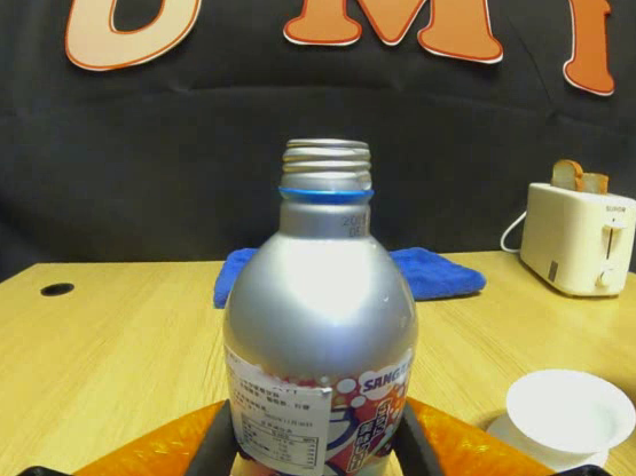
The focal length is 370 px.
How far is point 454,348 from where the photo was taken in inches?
9.26

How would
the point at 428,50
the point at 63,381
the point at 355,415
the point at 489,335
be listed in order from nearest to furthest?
1. the point at 355,415
2. the point at 63,381
3. the point at 489,335
4. the point at 428,50

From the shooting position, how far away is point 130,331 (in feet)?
0.810

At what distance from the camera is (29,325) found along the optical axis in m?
0.235

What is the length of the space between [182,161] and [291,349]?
1.123ft

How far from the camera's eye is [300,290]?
0.087 meters

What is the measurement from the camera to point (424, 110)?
1.254ft

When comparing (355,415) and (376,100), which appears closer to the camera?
(355,415)

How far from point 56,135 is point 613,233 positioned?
642 mm

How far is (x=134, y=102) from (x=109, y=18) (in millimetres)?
143

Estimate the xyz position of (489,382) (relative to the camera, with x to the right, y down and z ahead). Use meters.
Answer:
(0.107, 0.100, 0.192)

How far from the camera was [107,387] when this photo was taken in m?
0.176

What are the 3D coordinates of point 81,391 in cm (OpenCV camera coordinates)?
(-14.1, 10.4, 16.8)

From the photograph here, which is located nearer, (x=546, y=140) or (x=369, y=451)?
(x=369, y=451)

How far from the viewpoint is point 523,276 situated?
1.275ft

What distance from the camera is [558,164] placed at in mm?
380

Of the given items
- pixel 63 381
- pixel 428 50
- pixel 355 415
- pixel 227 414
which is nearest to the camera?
pixel 355 415

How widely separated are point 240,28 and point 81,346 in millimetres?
377

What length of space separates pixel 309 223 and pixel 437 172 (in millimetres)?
362

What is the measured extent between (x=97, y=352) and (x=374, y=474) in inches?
8.12

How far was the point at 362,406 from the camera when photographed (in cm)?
8.7

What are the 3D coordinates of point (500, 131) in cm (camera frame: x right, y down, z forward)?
(23.1, -15.5, 40.7)

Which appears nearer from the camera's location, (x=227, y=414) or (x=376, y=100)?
(x=227, y=414)
